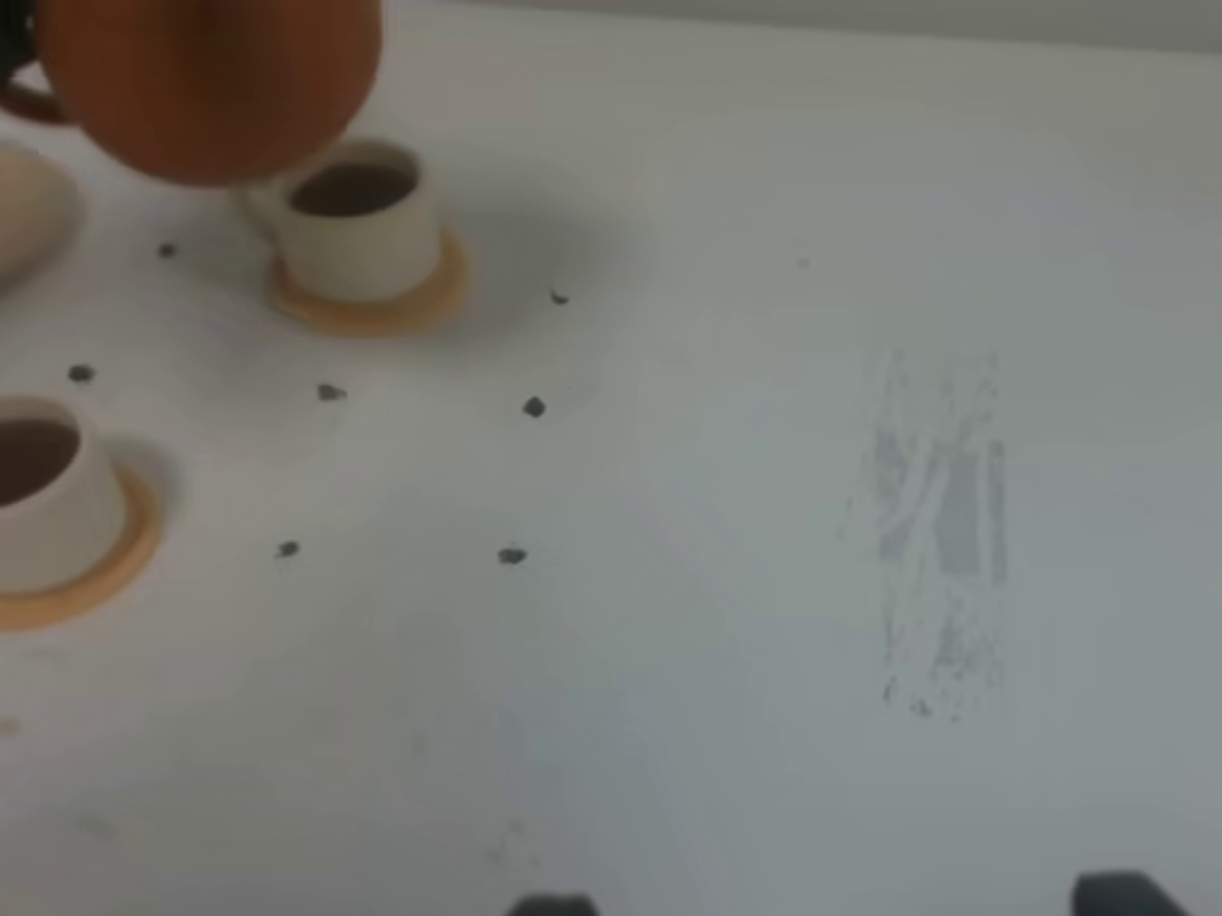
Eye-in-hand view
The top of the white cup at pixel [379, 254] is 43 millimetres above the table.
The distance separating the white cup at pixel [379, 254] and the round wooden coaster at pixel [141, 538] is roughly 130 millimetres.
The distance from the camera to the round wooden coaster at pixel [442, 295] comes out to 532 millimetres.
